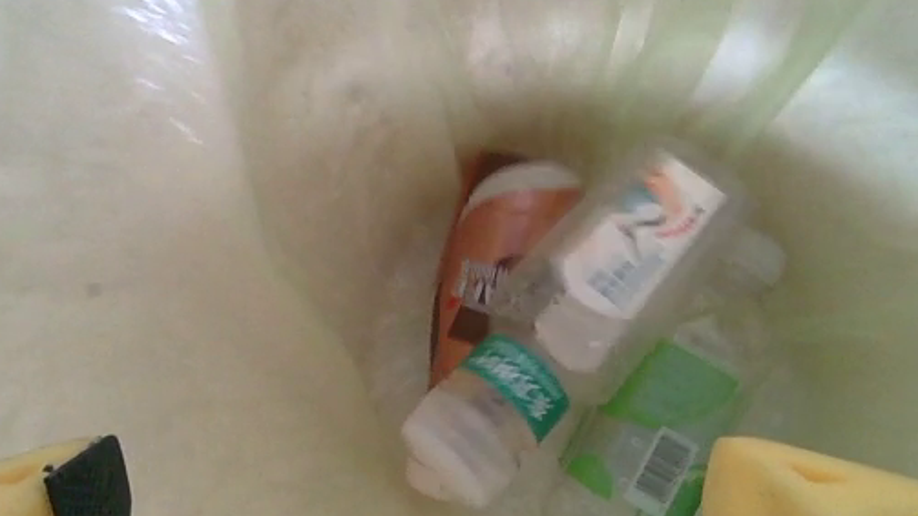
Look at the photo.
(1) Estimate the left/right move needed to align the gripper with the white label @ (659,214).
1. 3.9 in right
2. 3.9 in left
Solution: 1. 3.9 in right
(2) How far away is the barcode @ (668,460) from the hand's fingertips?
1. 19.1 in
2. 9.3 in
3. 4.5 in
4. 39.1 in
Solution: 2. 9.3 in
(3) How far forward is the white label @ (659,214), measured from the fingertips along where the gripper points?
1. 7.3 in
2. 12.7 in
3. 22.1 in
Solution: 1. 7.3 in
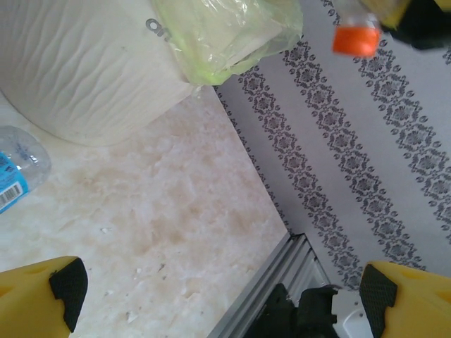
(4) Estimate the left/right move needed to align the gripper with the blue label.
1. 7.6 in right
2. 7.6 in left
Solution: 2. 7.6 in left
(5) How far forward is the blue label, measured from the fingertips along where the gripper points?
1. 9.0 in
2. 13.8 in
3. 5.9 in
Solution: 3. 5.9 in
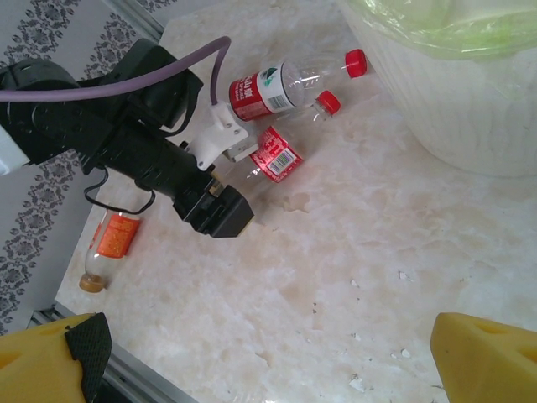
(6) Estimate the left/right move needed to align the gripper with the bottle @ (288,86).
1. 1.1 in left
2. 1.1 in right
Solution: 2. 1.1 in right
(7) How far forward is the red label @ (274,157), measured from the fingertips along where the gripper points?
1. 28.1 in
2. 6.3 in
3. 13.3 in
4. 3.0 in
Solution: 3. 13.3 in
